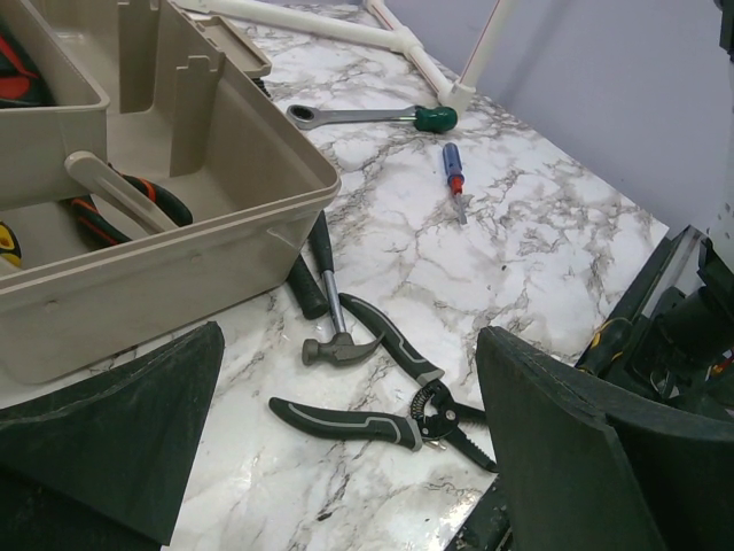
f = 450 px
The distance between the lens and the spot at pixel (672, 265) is 61.3 cm.
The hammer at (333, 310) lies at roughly 35.1 cm from the camera.
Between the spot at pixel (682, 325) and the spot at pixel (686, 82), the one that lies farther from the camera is the spot at pixel (686, 82).
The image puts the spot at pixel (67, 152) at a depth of 18.0 cm.
